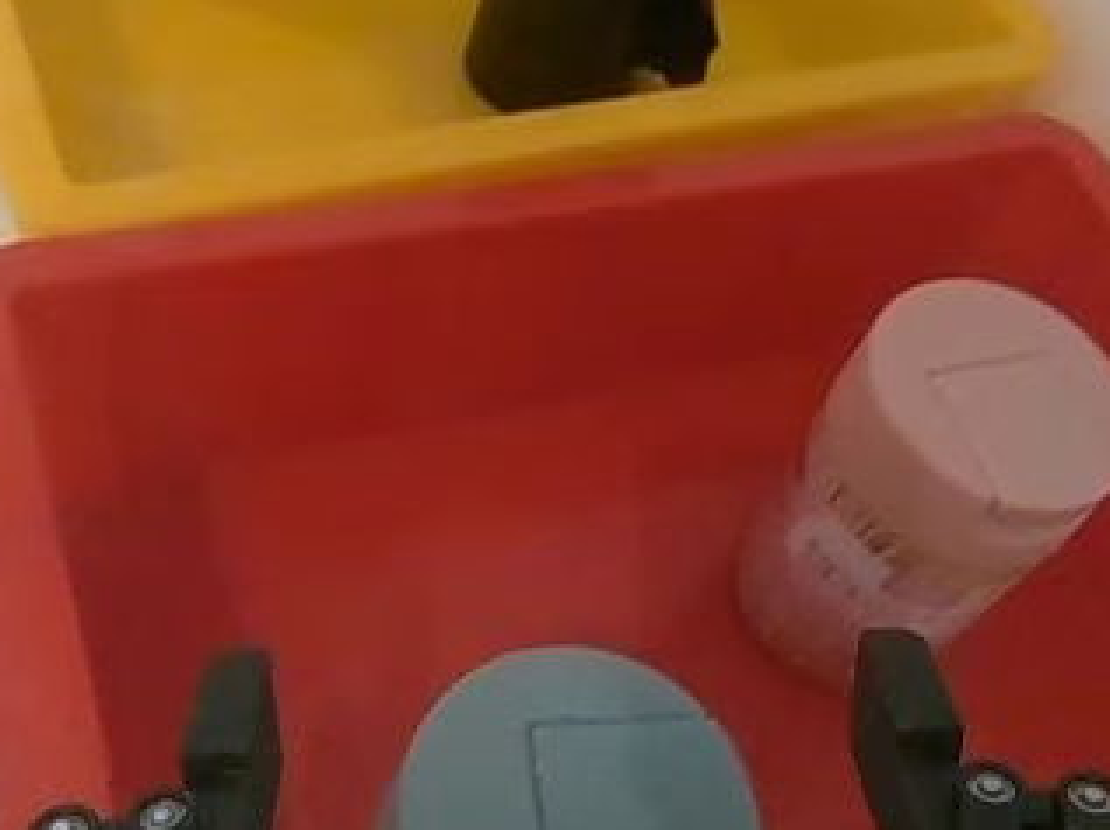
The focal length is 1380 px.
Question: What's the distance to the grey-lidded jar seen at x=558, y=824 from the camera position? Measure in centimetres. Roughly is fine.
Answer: 18 centimetres

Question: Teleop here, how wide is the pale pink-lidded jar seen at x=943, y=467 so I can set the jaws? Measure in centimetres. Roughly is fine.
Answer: 5 centimetres

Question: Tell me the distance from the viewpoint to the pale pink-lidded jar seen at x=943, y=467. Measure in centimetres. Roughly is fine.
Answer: 22 centimetres

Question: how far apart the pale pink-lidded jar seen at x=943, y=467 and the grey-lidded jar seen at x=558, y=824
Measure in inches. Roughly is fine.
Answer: 4 inches

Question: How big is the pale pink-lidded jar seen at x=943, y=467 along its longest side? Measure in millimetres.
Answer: 87 millimetres

